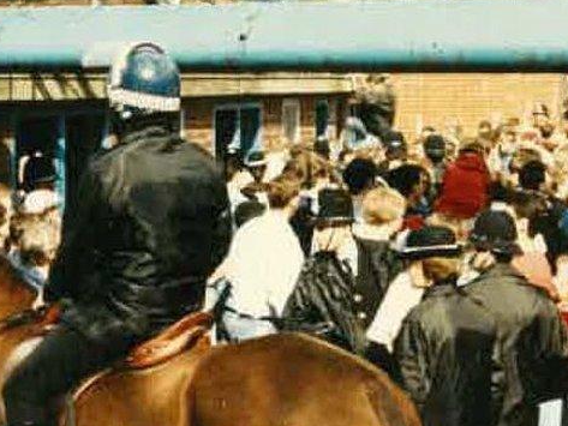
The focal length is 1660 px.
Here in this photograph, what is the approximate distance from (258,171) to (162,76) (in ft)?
29.3

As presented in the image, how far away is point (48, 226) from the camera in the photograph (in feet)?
31.3

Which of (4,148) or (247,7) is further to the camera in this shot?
(4,148)

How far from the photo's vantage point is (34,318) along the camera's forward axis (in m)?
7.02

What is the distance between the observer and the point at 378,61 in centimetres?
999

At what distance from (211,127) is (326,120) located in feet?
19.5

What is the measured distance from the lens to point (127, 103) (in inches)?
248

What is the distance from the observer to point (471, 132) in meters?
32.7

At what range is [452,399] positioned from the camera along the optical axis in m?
7.55

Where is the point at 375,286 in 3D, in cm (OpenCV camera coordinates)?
(51, 41, 920)

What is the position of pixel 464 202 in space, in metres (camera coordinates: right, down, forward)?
(1.36, -0.08, 12.52)

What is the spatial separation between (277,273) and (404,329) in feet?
7.36

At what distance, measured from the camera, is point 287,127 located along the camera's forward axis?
2161 centimetres

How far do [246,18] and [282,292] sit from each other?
1.83 metres

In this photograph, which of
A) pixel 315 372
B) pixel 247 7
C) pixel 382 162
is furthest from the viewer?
pixel 382 162

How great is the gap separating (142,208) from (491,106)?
29377 mm

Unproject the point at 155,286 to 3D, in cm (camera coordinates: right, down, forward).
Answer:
(-49, 28, 634)

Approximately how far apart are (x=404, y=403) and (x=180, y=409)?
83 centimetres

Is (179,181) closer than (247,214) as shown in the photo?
Yes

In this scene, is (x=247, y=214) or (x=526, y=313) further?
(x=247, y=214)

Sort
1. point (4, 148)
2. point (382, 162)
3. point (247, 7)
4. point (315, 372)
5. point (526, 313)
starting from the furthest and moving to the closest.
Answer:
point (382, 162)
point (4, 148)
point (247, 7)
point (526, 313)
point (315, 372)

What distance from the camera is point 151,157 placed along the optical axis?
6259 mm

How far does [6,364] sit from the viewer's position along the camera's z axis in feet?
21.4
